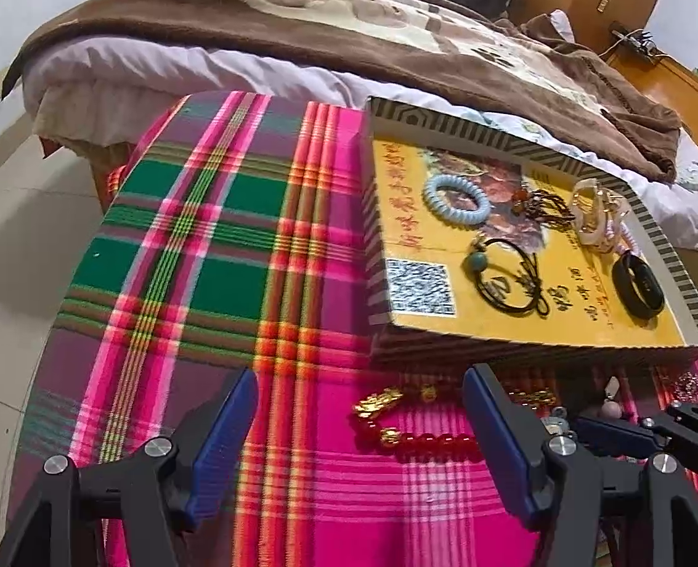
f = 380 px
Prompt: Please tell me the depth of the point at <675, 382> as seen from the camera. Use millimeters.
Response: 218 mm

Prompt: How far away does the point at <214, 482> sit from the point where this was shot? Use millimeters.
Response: 79 mm

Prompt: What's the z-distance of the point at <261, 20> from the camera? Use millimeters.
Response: 575 mm

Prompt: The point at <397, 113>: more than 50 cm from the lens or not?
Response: no

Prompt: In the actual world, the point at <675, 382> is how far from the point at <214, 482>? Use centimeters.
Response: 33.4 cm

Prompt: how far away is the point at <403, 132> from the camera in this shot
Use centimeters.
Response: 32.0 cm

